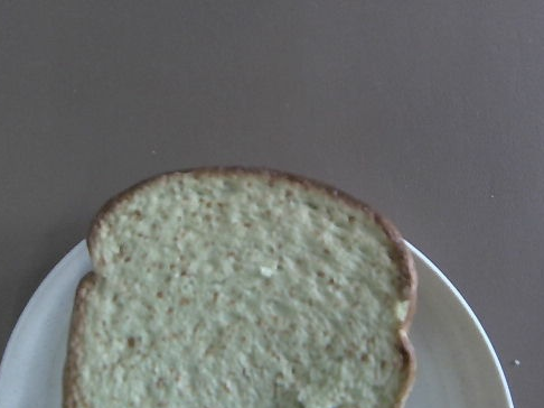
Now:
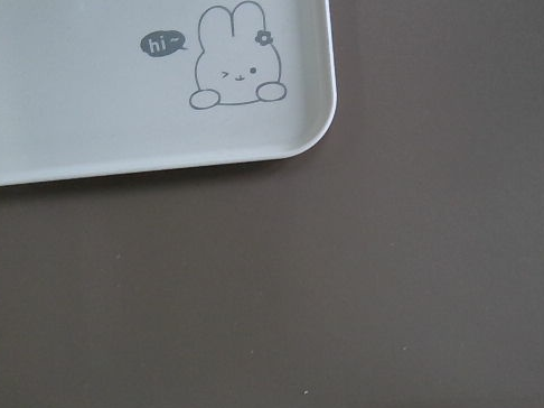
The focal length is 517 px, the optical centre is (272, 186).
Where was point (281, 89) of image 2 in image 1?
out of view
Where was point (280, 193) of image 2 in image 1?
out of view
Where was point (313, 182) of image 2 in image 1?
out of view
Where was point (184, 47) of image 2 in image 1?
out of view
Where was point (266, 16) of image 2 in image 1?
out of view
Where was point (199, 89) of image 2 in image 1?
out of view
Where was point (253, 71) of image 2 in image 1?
out of view
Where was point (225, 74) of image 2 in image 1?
out of view
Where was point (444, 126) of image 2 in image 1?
out of view
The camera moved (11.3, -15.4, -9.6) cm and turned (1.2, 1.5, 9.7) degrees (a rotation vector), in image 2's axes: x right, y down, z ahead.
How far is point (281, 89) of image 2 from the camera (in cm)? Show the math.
Same point in image 1: out of view, so can't triangulate
Depth by eye ≈ 31.3 cm
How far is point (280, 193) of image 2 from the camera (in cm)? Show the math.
Same point in image 1: out of view, so can't triangulate
Depth by eye ≈ 31.3 cm
